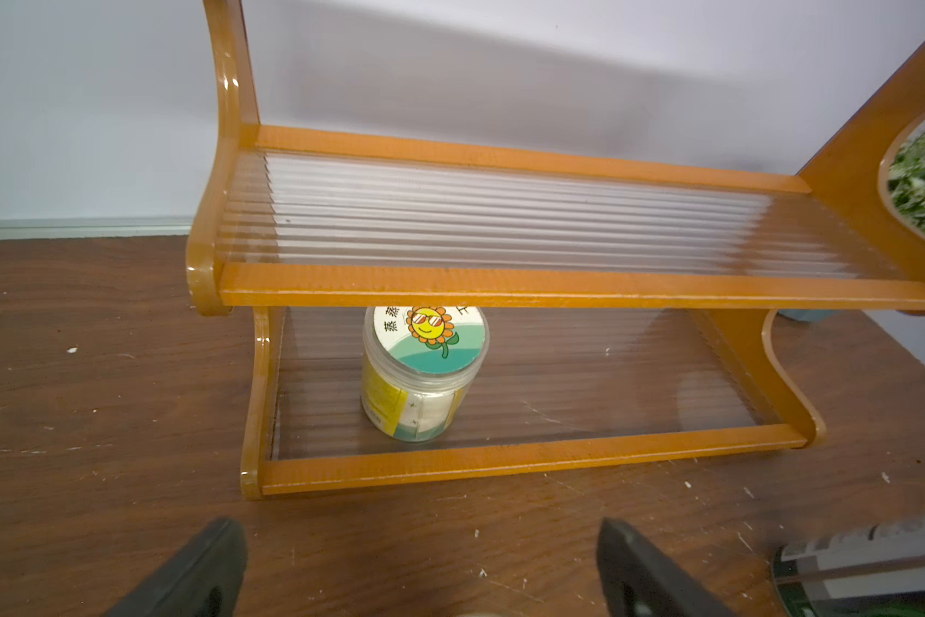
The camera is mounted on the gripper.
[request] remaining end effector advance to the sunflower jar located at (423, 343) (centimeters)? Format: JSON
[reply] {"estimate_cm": 13.7}
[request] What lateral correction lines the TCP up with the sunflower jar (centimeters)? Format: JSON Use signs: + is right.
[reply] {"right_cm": 0.5}
